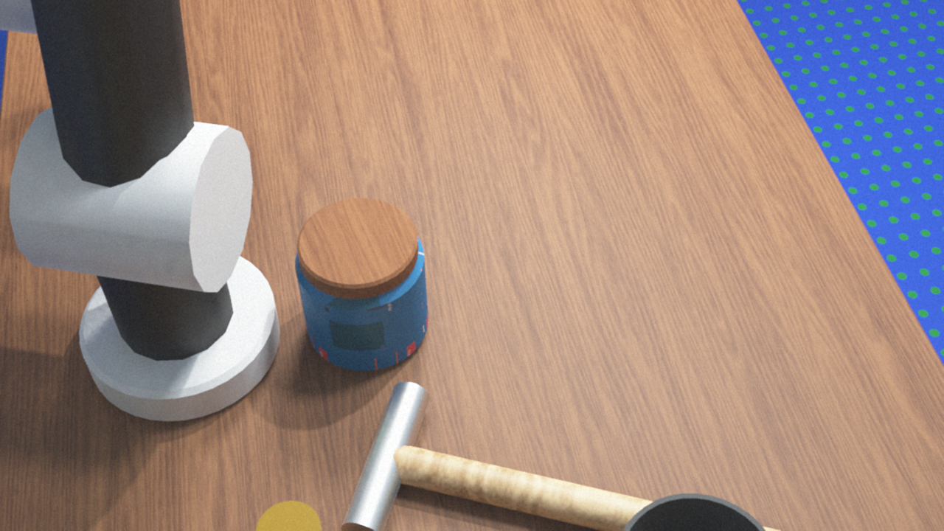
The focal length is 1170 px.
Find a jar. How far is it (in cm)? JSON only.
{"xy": [362, 284], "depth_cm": 76.5}
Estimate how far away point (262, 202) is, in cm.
94.6
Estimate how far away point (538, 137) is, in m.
0.991
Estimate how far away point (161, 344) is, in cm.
78.9
